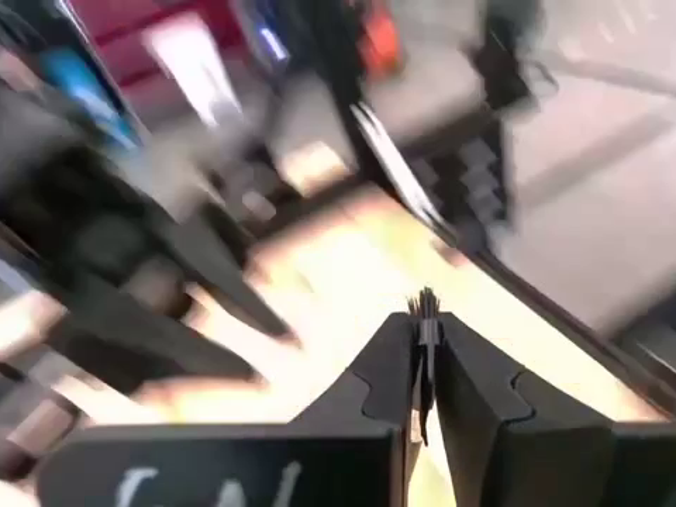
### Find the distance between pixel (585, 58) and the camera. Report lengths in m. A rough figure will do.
2.50 m

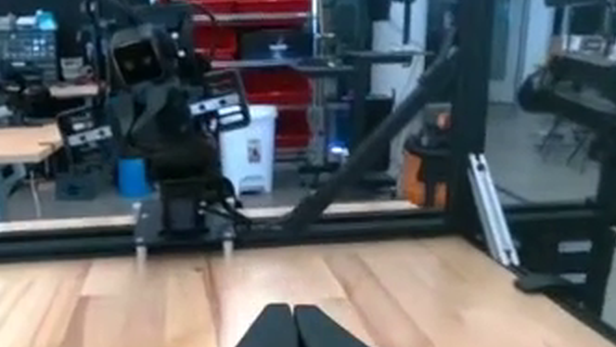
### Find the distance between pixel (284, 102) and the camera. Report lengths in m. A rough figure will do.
4.38 m

